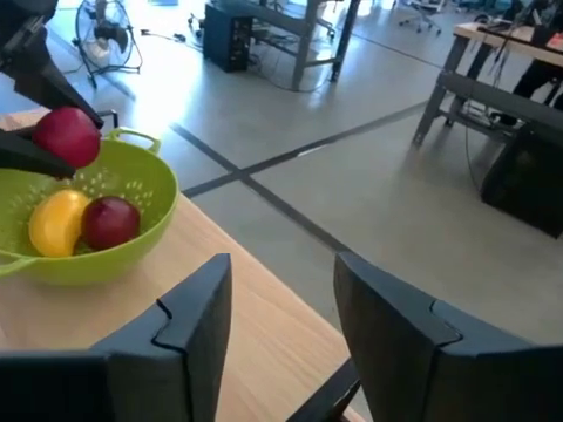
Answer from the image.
the red fruit located at (113, 220) camera depth:
0.3 m
the surface at (404, 68) camera depth:
4.3 m
the yellow fruit located at (59, 223) camera depth:
0.3 m
the surface at (269, 258) camera depth:
1.8 m
the surface at (291, 186) camera depth:
2.3 m
the surface at (298, 188) camera depth:
2.3 m
